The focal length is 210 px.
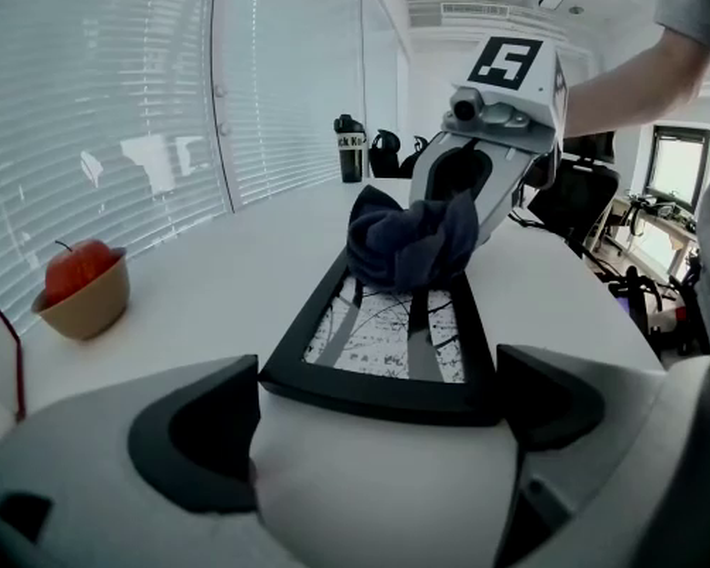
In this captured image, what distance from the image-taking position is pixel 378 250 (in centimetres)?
14.7

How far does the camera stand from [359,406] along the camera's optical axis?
8.8cm

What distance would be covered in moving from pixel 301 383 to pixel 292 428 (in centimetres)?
2.2

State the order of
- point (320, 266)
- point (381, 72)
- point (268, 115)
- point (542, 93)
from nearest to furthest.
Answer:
point (542, 93) → point (320, 266) → point (268, 115) → point (381, 72)

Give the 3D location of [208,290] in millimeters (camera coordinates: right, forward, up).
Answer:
(-141, 187, -10)

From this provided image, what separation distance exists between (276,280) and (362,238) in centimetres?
9.6

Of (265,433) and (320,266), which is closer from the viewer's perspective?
(265,433)

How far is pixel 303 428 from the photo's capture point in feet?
0.30

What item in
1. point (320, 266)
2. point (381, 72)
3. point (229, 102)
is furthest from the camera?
point (381, 72)

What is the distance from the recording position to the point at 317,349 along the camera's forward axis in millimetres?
119

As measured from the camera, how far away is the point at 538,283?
6.24 inches

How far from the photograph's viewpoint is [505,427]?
77 millimetres

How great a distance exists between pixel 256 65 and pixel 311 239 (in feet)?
1.96

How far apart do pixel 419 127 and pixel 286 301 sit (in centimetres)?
336.9

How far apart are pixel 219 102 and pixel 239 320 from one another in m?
0.55

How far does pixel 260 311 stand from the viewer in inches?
6.32

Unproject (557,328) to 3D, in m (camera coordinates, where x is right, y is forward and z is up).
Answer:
(0.143, 0.116, -0.037)

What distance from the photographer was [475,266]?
0.19 metres

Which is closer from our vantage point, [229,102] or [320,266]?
[320,266]

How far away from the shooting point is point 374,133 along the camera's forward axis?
127.1cm

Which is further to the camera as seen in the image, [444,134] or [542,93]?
[444,134]

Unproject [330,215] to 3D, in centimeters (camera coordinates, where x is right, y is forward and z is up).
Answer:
(-4.7, 37.5, 12.5)

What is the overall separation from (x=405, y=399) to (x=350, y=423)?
1.09 inches
